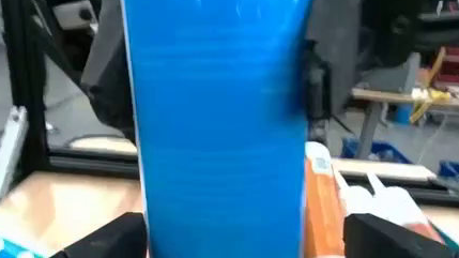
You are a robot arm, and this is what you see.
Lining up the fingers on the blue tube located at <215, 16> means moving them 0.010 m left and 0.058 m up.
